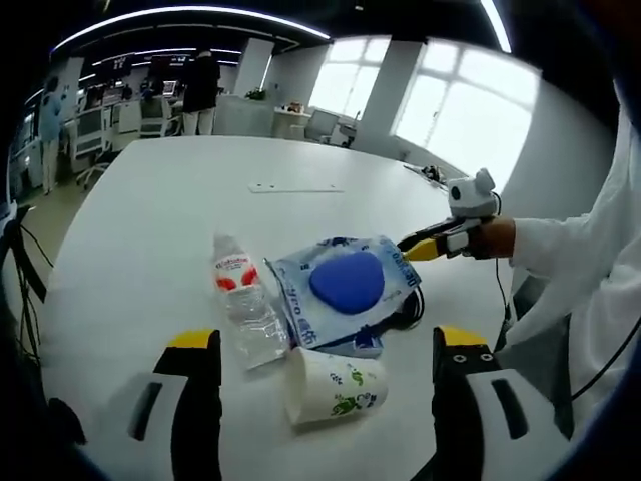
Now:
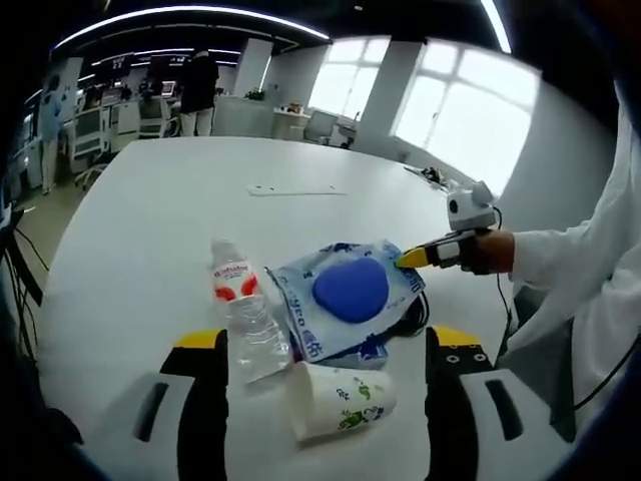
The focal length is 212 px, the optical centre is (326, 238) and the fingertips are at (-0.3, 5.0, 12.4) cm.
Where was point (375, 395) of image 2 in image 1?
[367, 381]
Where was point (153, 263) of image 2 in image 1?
[156, 257]
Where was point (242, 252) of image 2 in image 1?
[243, 245]
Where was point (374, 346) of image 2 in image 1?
[368, 336]
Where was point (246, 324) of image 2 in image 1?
[246, 312]
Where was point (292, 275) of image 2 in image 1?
[289, 267]
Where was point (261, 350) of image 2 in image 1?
[260, 337]
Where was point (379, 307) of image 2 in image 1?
[374, 299]
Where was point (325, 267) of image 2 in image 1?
[321, 260]
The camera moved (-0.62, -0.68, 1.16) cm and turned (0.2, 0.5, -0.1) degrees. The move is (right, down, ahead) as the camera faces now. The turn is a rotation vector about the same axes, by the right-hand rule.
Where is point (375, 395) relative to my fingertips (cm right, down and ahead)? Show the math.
Same point in image 1: (367, 381)
Lens distortion: too large to triangulate
Estimated depth ≈ 13.5 cm
Right of the camera ≈ 3.9 cm
Down from the camera ≈ 12.8 cm
From the fingertips = (right, down, depth) − fingertips = (3.9, 12.8, 13.5) − (-0.3, 5.0, 12.4) = (4.2, 7.8, 1.1) cm
Is that point where the fingertips would close? no
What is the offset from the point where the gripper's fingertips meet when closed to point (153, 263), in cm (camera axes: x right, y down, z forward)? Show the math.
Same point in image 1: (156, 257)
Lens distortion: too large to triangulate
Estimated depth ≈ 22.0 cm
Right of the camera ≈ -24.2 cm
Down from the camera ≈ 3.4 cm
From the fingertips = (right, down, depth) − fingertips = (-24.2, 3.4, 22.0) − (-0.3, 5.0, 12.4) = (-23.9, -1.6, 9.6) cm
Is that point where the fingertips would close? no
